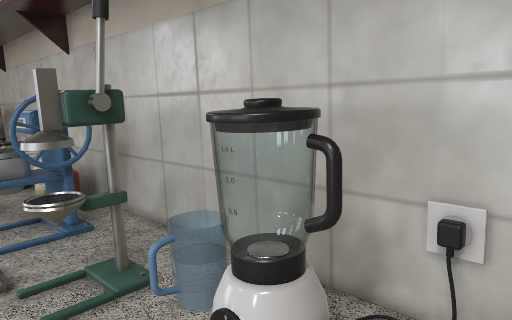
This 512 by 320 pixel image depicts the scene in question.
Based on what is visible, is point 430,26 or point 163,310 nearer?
point 430,26

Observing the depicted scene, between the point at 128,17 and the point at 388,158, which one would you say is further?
the point at 128,17

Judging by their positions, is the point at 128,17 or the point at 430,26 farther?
the point at 128,17

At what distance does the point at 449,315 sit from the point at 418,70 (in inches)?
15.39

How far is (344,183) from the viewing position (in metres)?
0.72

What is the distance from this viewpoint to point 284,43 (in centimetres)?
77.9

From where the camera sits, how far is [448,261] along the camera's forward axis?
585 millimetres

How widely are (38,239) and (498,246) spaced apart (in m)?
1.10

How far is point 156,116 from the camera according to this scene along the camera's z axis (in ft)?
3.81

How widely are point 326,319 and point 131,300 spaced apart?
1.386 feet

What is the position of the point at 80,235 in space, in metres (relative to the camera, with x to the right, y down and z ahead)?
(-0.518, 0.223, 1.147)

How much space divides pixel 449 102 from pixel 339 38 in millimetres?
222

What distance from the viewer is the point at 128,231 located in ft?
3.83

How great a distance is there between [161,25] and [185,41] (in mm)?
122

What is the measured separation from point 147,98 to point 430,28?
2.772 ft

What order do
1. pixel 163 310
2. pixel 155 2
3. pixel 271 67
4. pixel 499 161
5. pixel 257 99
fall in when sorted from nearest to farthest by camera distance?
pixel 257 99
pixel 499 161
pixel 163 310
pixel 271 67
pixel 155 2

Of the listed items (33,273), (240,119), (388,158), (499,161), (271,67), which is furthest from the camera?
(33,273)

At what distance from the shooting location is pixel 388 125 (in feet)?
2.13

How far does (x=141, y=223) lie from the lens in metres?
1.24

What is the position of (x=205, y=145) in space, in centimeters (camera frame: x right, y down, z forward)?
(-13.1, -3.8, 101.1)

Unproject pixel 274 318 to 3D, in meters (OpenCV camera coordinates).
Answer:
(0.022, 0.192, 0.470)

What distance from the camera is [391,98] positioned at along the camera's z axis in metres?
0.64

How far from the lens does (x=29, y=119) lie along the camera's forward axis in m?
1.07
